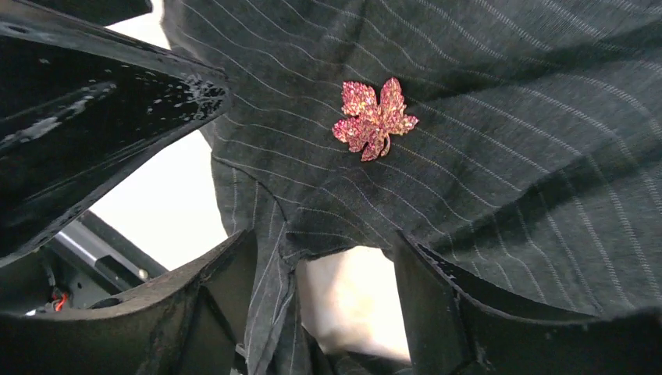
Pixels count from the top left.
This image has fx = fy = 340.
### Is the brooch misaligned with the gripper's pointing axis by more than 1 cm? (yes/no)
yes

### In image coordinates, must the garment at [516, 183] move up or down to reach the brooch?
up

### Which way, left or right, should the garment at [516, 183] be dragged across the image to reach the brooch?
left

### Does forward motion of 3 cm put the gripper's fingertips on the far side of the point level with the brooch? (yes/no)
no

